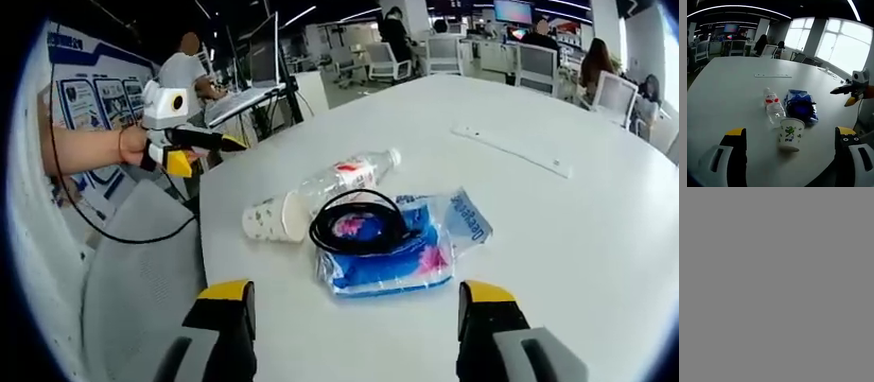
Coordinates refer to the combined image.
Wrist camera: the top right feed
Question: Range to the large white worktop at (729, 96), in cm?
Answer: 31.5 centimetres

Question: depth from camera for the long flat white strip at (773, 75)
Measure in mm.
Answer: 597 millimetres

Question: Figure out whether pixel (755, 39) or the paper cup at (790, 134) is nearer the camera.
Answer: The paper cup at (790, 134)

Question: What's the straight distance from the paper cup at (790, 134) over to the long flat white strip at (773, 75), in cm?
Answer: 47.6 centimetres

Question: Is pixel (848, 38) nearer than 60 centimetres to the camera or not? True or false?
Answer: False

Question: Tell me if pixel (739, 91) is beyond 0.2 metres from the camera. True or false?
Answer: True

